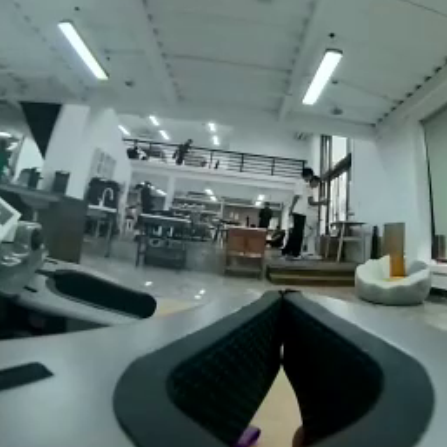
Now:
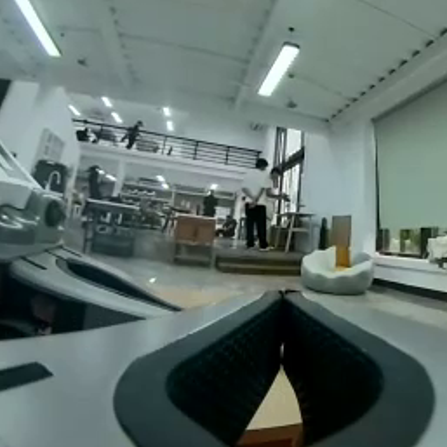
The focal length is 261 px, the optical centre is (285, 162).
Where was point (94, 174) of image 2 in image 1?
[145, 190]
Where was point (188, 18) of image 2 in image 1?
[229, 33]
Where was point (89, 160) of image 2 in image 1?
[140, 177]
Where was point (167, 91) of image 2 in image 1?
[212, 106]
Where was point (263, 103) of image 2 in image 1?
[307, 112]
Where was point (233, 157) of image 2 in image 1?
[280, 168]
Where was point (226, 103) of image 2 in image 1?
[271, 114]
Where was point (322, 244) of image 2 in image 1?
[375, 253]
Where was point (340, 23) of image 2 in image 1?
[380, 24]
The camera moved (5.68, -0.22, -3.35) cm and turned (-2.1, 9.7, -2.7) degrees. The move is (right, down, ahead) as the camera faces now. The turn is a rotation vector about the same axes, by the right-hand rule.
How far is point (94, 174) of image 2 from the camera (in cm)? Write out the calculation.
In image 1: (145, 190)
Lens distortion: too large to triangulate
Depth ≈ 402.0 cm
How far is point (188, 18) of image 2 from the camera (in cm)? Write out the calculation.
In image 1: (229, 33)
Lens distortion: too large to triangulate
Depth ≈ 271.0 cm
